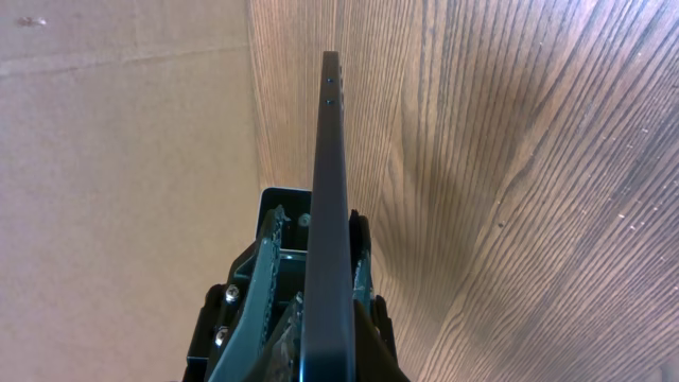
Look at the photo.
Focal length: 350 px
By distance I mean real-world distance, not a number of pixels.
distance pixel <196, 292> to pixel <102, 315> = 15.4 cm
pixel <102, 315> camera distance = 51.3 cm
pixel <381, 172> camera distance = 40.3 cm
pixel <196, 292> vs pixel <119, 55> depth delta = 25.6 cm
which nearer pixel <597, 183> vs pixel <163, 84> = Pixel <597, 183>
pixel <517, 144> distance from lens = 28.3 cm
